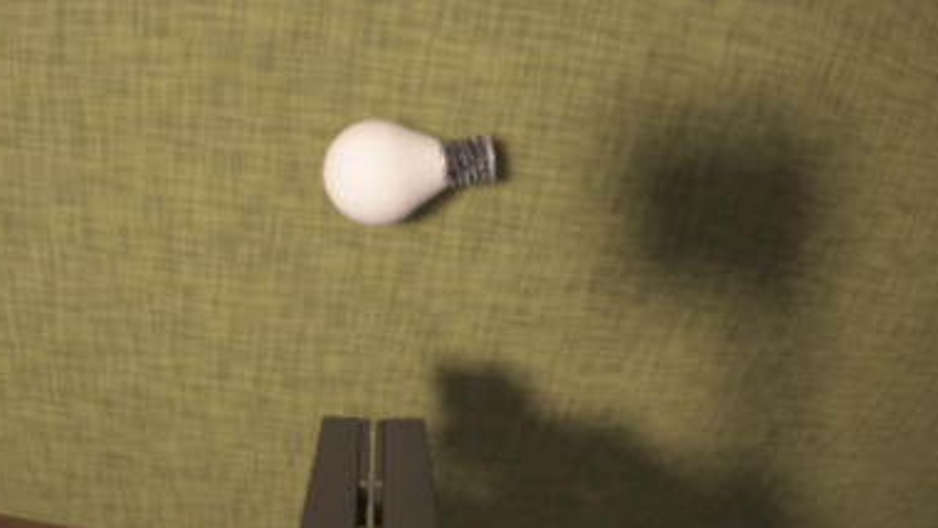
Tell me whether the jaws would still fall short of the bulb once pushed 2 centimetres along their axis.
Yes
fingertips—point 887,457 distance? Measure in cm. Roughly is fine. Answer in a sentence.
I'd put it at 25 centimetres.
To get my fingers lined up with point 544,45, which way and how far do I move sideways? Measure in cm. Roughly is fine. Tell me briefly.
4 centimetres to the right, roughly.
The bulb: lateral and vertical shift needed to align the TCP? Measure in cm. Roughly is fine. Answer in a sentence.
Shift it 0 centimetres to the right and 4 centimetres up.
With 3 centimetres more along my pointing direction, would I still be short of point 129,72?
Yes
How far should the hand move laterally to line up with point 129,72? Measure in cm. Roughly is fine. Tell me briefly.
6 centimetres to the left, more or less.
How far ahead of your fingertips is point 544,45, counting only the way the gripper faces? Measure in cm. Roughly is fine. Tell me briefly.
Approximately 7 centimetres.
